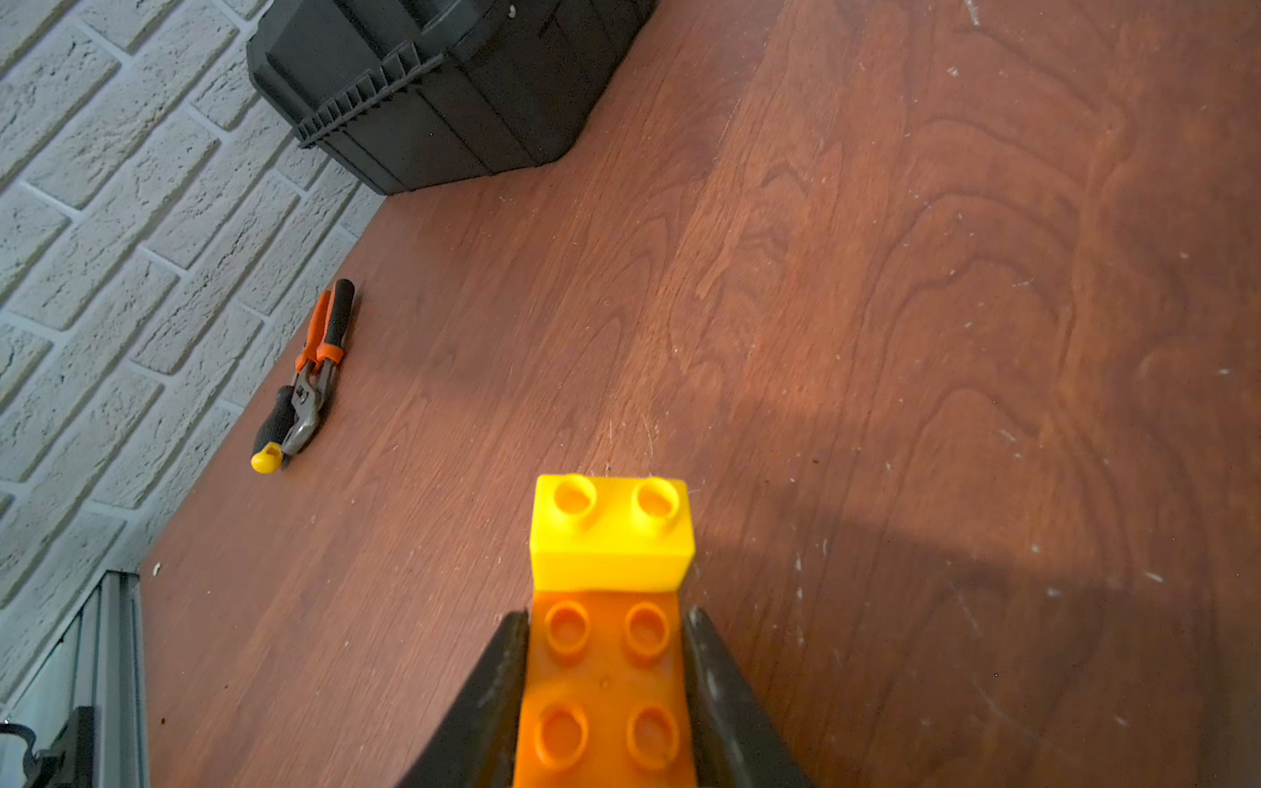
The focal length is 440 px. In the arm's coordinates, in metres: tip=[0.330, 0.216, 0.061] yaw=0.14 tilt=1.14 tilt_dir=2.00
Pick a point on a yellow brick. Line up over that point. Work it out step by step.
Yellow brick: at (611, 532)
Where the gripper would land: (611, 639)
Gap right in the picture ≈ 0.011 m
Gap up in the picture ≈ 0.015 m
Picture right, in the arm's axes = (cos(yaw), sin(yaw)) = (cos(0.14), sin(0.14)) = (0.990, 0.140)
Picture up, in the arm's axes = (-sin(yaw), cos(yaw)) = (-0.140, 0.990)
Move = gap right * picture right + gap up * picture up = 0.011 * (0.990, 0.140) + 0.015 * (-0.140, 0.990) = (0.009, 0.016) m
Goal = tip + move = (0.330, 0.216) + (0.009, 0.016) = (0.339, 0.232) m
Distance to move = sqrt(0.009^2 + 0.016^2) = 0.018 m
Already lined up (within 0.02 m)? 0.018 < 0.02, so yes
